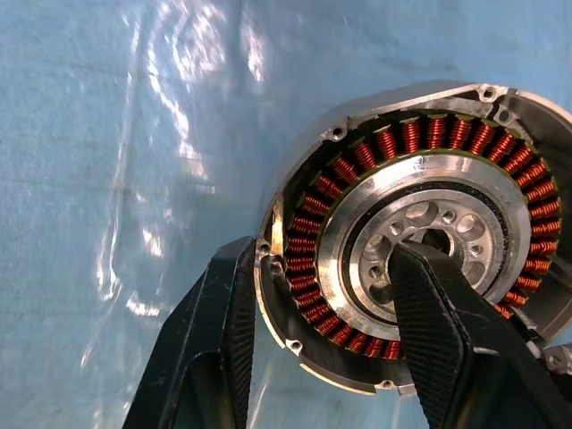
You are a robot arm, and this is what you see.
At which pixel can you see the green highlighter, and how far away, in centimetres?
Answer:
green highlighter not found
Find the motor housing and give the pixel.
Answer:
(422, 214)
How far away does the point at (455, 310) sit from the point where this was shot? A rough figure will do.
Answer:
7 cm
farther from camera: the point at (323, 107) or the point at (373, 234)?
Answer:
the point at (323, 107)
